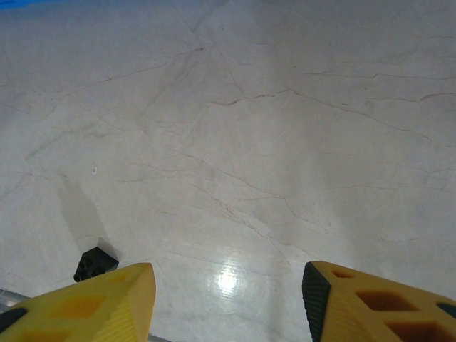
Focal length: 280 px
Operator check: the small black cube near (95, 264) left or right of TCP? Tell me briefly.
=> Confirmed: left.
how far do I still have to push forward to be even with the small black cube near (95, 264)
Give it in inches. Tell me briefly.
=> Roughly 5.4 in.
